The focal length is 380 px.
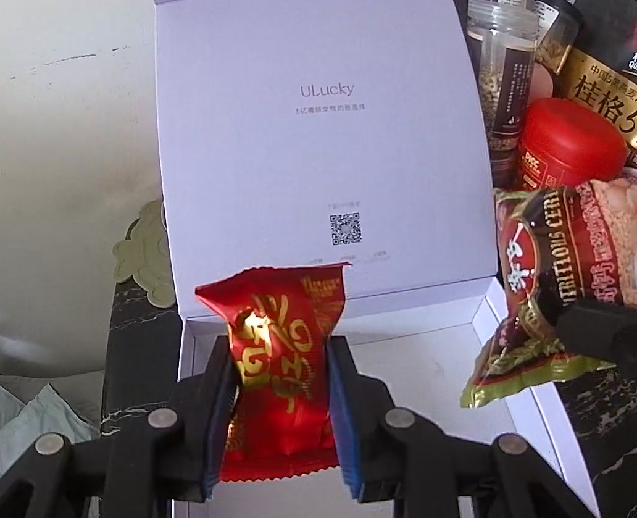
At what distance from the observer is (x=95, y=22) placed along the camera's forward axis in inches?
10.43

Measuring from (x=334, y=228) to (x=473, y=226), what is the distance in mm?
100

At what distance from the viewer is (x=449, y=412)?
24.2 centimetres

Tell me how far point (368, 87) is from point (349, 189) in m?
0.070

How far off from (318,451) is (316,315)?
47 mm

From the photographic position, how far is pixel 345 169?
23.4 cm

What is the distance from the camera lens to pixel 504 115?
0.847 feet

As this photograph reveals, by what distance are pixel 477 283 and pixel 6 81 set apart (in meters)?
0.487

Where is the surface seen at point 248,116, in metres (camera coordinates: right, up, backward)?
(-0.043, 0.090, -0.225)

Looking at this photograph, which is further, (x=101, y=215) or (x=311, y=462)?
(x=101, y=215)

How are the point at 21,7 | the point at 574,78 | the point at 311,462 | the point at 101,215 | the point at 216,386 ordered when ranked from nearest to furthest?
the point at 216,386 < the point at 311,462 < the point at 21,7 < the point at 574,78 < the point at 101,215

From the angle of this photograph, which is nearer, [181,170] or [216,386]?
[216,386]

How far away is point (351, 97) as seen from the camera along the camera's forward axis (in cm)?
23.0

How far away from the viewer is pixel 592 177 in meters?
0.234

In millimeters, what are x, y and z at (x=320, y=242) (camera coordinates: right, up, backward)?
(1, 10, -238)

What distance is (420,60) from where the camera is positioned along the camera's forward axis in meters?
0.232

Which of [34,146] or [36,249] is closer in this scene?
[34,146]

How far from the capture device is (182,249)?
22.9 cm

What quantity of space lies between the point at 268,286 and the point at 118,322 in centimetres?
25.0

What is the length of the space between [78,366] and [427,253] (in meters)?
0.681

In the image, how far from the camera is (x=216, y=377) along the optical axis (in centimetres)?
9.4

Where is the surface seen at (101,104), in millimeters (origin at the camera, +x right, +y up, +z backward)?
(-222, 160, -323)

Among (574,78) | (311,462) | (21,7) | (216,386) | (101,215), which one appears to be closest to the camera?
(216,386)
